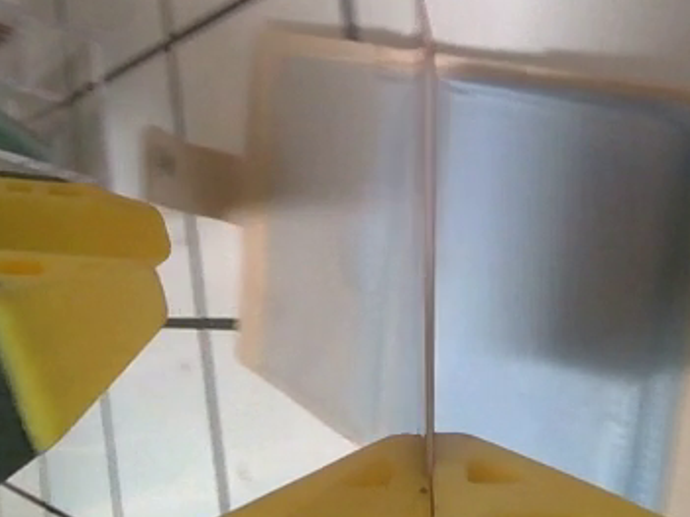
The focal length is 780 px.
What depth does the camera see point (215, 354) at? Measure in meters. 0.274 m.
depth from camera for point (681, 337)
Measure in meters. 0.131 m.
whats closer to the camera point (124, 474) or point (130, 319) Point (130, 319).
